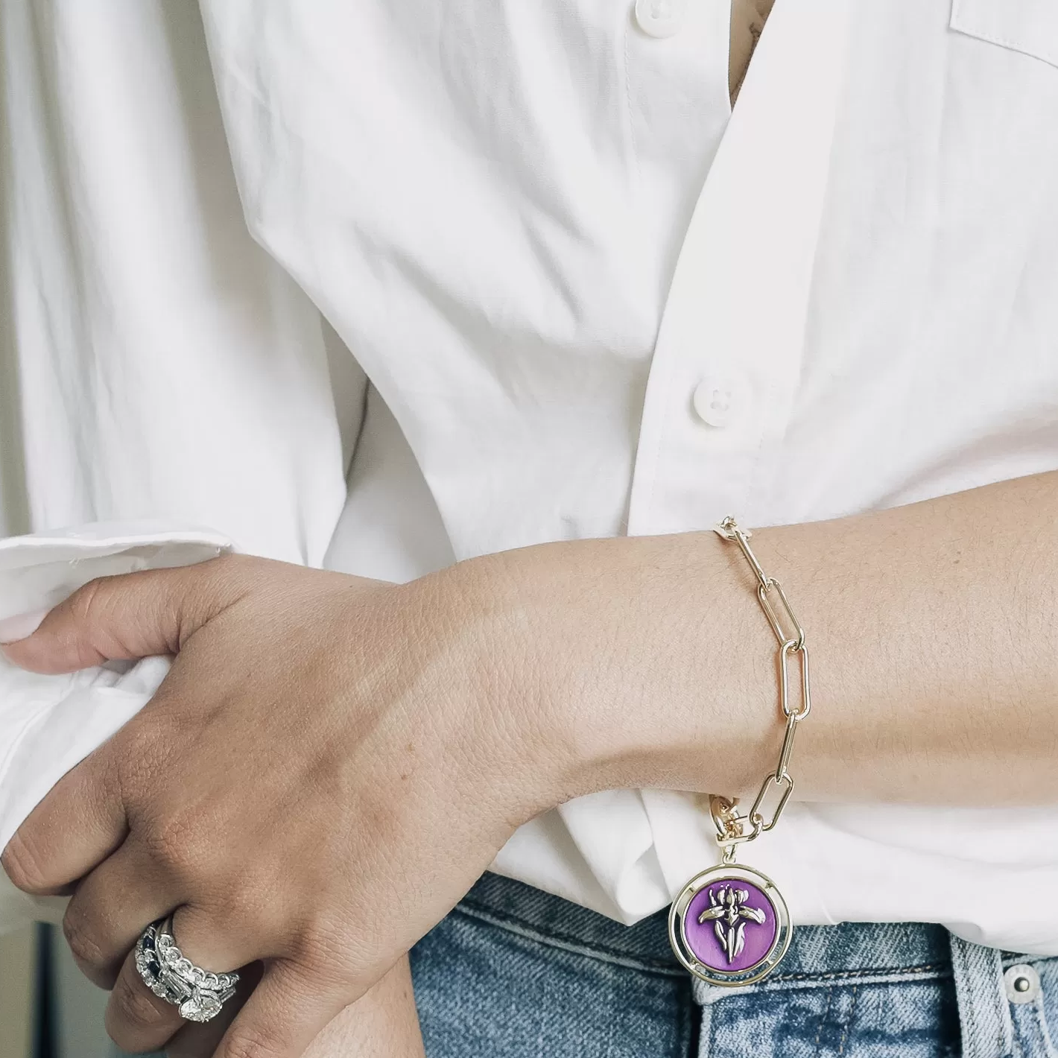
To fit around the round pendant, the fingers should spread 0.022 metres.
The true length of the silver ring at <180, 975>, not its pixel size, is 0.020 metres.
